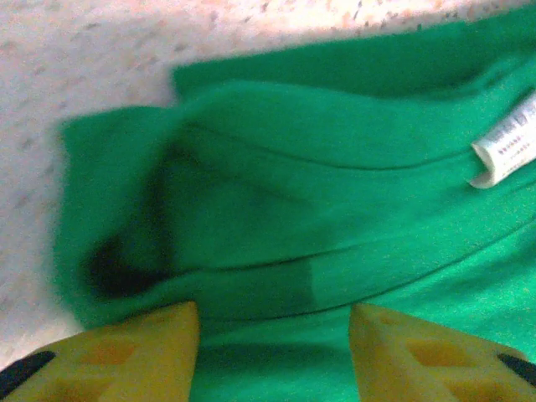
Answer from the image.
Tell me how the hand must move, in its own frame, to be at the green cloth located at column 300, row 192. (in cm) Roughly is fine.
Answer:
1 centimeter to the right, 3 centimeters up, 2 centimeters forward
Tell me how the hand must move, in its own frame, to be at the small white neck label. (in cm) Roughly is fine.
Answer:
7 centimeters to the right, 4 centimeters up, 3 centimeters forward
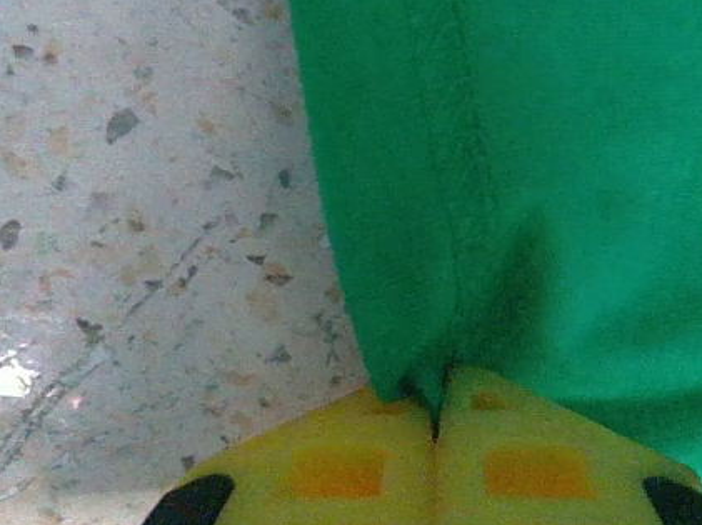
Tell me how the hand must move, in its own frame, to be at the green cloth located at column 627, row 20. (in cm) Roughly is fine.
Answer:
3 centimeters to the right, 5 centimeters up, 2 centimeters forward
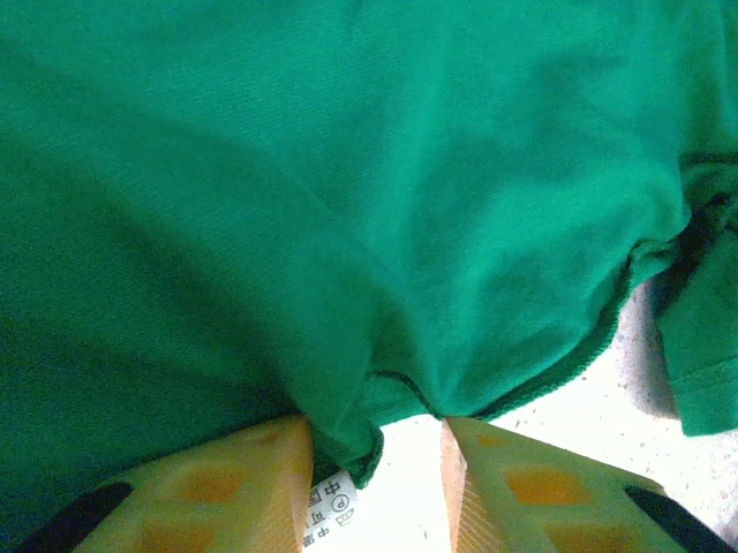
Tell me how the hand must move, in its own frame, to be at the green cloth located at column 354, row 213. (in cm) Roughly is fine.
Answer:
0 centimeters to the left, 4 centimeters up, 2 centimeters forward
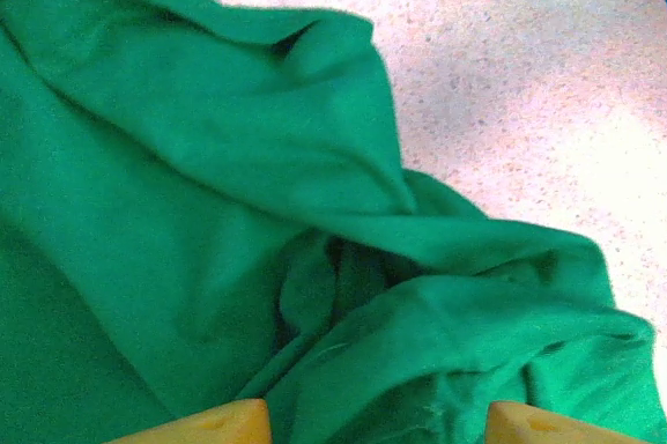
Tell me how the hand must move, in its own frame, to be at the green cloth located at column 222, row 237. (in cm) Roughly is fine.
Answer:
6 centimeters to the left, 1 centimeter up, 8 centimeters forward
